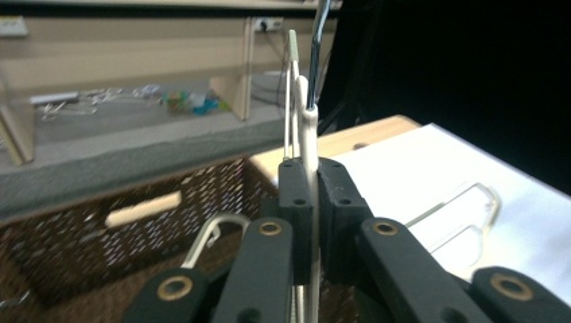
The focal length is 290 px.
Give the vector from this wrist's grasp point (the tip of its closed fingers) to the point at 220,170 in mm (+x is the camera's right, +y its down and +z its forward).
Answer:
(-92, 3, 255)

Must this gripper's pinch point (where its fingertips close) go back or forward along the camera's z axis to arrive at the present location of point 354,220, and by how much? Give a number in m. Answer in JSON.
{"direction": "back", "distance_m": 0.035}

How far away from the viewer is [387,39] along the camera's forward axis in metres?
1.419

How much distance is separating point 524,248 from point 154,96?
2.209 meters

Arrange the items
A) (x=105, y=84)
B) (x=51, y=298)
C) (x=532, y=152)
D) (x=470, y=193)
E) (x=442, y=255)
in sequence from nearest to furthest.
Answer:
(x=51, y=298) → (x=442, y=255) → (x=470, y=193) → (x=532, y=152) → (x=105, y=84)

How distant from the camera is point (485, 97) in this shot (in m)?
1.092

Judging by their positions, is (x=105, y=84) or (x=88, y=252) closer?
(x=88, y=252)

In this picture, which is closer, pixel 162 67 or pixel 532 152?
pixel 532 152

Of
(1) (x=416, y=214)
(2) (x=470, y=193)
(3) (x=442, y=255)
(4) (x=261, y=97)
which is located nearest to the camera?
(3) (x=442, y=255)

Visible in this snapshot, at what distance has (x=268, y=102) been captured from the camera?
7.539 ft

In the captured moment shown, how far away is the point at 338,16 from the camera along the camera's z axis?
1360 millimetres

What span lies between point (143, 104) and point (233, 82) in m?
0.673

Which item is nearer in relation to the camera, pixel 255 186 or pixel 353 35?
pixel 255 186

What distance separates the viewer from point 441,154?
672 millimetres

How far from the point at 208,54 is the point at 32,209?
1.095 meters

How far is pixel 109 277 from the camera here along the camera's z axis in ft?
1.122

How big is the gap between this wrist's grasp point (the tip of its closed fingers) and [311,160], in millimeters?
8

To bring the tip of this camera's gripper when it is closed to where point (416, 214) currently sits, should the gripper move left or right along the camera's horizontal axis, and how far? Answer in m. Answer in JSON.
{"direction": "right", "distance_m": 0.217}

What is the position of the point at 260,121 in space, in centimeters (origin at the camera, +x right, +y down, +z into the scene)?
(-17.6, -27.8, 204.5)

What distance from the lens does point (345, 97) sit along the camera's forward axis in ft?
5.508

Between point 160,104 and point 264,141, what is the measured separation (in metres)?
0.839

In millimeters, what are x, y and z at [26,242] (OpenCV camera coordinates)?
(-243, 76, 271)

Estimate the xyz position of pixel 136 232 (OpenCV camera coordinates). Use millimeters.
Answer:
(-175, 83, 341)

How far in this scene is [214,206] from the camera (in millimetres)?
393

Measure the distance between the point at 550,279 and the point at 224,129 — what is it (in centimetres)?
172.1

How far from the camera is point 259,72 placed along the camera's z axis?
185.5 cm

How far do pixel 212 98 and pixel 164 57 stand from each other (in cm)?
65.8
